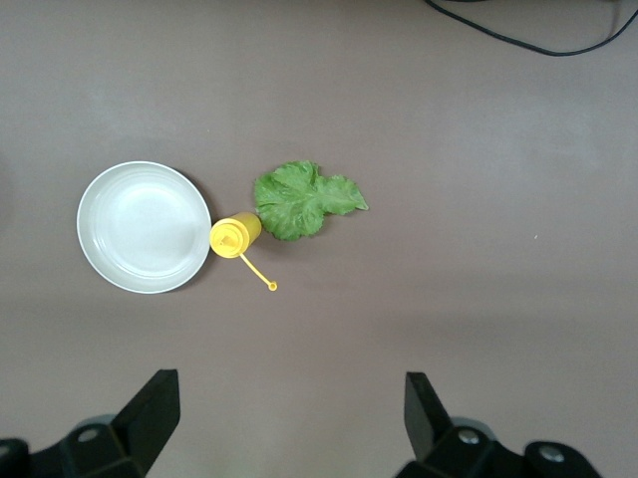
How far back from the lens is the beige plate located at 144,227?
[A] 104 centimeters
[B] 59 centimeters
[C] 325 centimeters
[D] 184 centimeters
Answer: [B]
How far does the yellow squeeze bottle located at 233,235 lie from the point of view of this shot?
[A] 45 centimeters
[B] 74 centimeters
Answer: [A]
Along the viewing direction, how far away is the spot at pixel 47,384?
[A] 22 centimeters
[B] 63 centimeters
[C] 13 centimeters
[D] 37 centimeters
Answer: [B]
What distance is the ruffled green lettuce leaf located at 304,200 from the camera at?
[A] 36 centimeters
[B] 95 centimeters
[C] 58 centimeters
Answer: [C]
